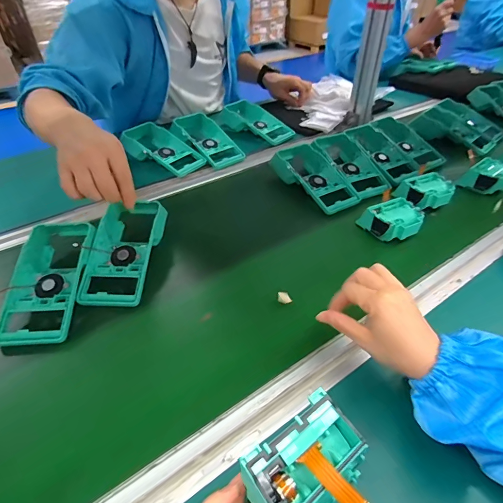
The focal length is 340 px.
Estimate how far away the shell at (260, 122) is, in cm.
83.4
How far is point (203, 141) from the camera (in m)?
0.737
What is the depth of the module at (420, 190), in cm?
60.4
